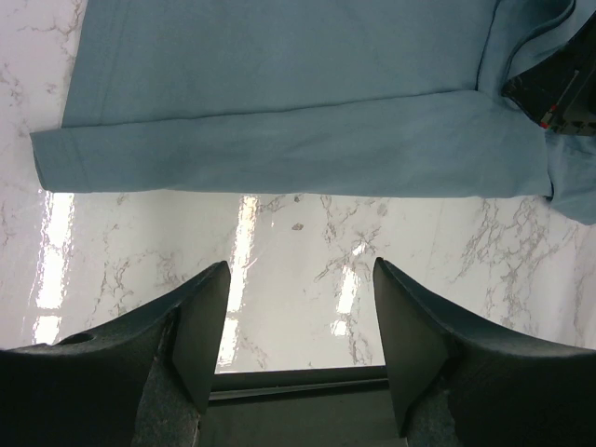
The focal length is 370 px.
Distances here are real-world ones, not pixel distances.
(1) distance from the spot at pixel (172,400) to the spot at pixel (323,88)?
Solution: 0.285 meters
(2) Is the spot at pixel (147,89) less than 0.4 meters from the camera? Return a boolean.
Solution: true
(3) What depth would a depth sensor at the camera report for the spot at pixel (172,400)?
Solution: 0.086 meters
(4) How far is the spot at pixel (113,94) from me, looking through this camera?
Solution: 0.251 meters
(5) In terms of distance from the camera, does the spot at pixel (108,147) exceed the spot at pixel (268,416)? Return a boolean.
Solution: false
(6) What's the range from the camera to the spot at pixel (323,88)?
Solution: 0.316 meters
